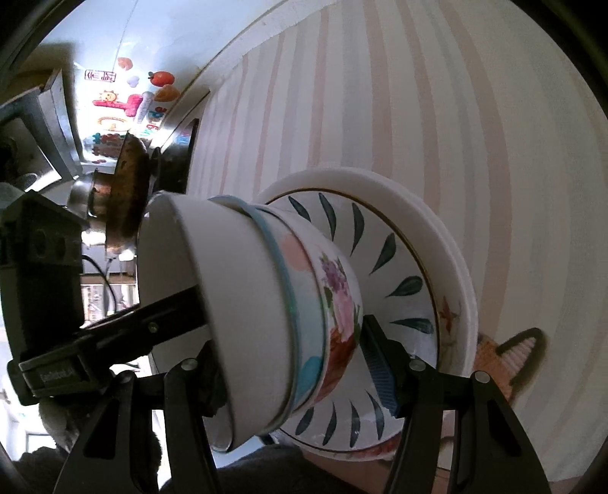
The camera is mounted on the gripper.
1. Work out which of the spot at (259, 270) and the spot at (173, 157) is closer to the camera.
the spot at (259, 270)
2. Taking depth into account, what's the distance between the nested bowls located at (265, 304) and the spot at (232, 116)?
31.6cm
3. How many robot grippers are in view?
Just one
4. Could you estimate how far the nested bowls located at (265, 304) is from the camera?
7.4cm
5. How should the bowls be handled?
Grip the stack firmly but gently and keep it steady so the bowls don't slip apart or chip.
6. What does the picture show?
A black gripper holds a stack of nested bowls over plates on a striped tablecloth, with colorful stickers or magnets on a pale surface in the background.
